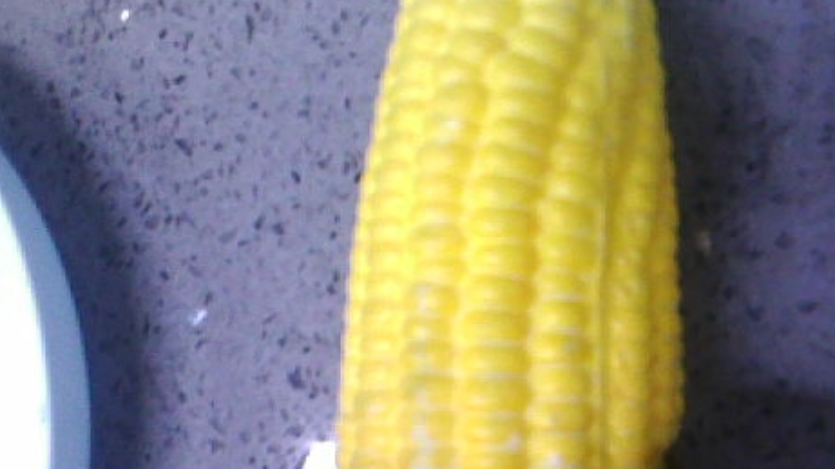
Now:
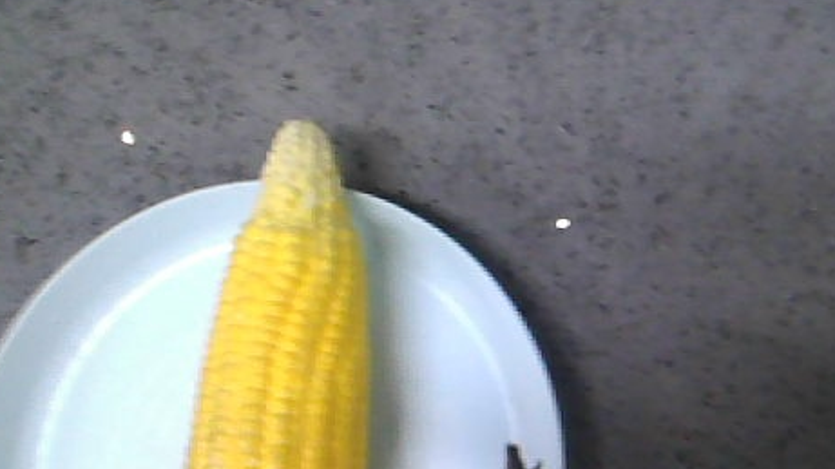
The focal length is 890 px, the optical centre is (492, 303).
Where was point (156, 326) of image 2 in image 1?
out of view
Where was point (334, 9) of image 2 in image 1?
out of view
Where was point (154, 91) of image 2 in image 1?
out of view
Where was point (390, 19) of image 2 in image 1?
out of view
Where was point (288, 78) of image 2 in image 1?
out of view
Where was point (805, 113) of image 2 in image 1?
out of view
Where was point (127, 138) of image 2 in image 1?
out of view
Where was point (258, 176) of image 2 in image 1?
out of view
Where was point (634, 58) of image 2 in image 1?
out of view
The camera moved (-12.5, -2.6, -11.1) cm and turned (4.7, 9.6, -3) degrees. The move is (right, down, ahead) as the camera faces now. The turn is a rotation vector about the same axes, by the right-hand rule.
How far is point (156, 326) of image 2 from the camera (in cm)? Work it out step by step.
In image 1: out of view, so can't triangulate
Estimated depth ~ 28.5 cm
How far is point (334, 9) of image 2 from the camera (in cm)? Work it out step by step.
In image 1: out of view, so can't triangulate
Estimated depth ~ 29.9 cm
